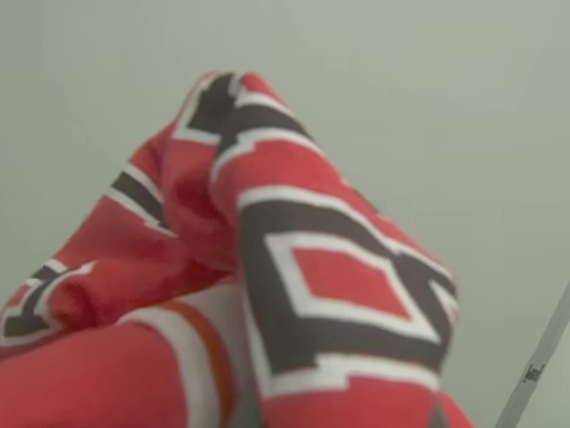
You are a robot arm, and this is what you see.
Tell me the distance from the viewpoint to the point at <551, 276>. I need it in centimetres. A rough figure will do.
~103 cm
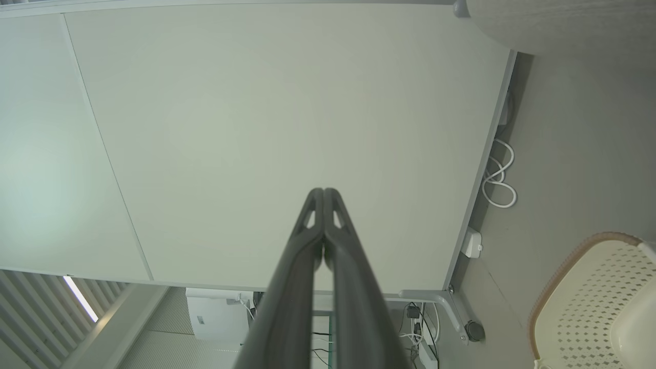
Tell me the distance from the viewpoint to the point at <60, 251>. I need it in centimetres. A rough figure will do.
~97 cm
